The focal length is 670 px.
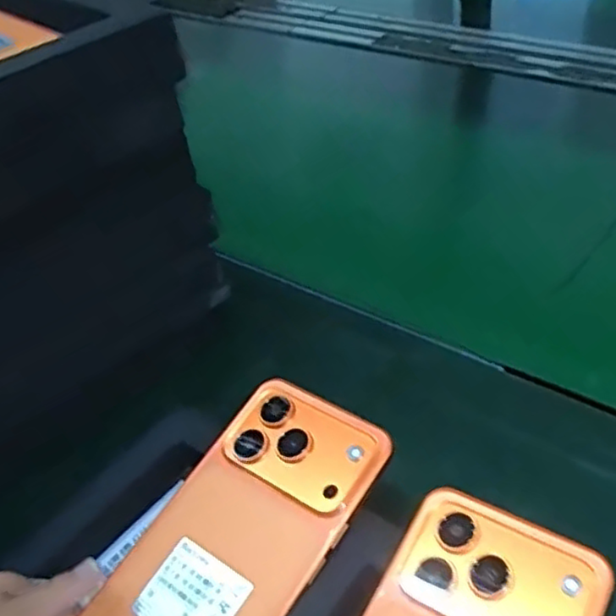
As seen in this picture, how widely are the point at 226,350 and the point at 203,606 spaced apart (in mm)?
167

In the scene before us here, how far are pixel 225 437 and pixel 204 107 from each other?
76.9cm

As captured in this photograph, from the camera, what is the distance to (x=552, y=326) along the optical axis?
773 mm

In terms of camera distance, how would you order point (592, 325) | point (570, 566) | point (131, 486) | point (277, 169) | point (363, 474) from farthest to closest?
point (277, 169) → point (592, 325) → point (131, 486) → point (363, 474) → point (570, 566)

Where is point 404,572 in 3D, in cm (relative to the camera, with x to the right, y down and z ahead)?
(3.7, 10.2, 25.1)

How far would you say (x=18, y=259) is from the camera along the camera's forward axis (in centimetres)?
30.9

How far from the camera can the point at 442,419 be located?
13.81 inches

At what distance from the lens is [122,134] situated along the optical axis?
31.7 cm

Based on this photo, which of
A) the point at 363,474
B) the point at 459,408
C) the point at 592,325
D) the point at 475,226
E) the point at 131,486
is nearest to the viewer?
the point at 363,474

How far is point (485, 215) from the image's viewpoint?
34.67 inches

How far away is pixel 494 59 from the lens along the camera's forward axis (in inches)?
29.65

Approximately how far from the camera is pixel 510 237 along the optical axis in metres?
0.829

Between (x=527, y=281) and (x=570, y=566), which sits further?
(x=527, y=281)

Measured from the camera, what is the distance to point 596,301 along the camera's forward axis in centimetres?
73.4

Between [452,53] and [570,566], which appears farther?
[452,53]

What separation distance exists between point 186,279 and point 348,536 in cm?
17.6

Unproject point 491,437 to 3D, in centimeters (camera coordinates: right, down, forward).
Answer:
(9.5, 6.7, 34.1)

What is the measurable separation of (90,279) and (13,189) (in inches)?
2.41

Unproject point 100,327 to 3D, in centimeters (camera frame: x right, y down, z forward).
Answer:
(-10.7, 1.1, 35.1)

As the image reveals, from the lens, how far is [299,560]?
268 mm

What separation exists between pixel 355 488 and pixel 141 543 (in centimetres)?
9.8

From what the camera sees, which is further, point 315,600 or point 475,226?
point 475,226

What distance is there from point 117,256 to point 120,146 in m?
0.057
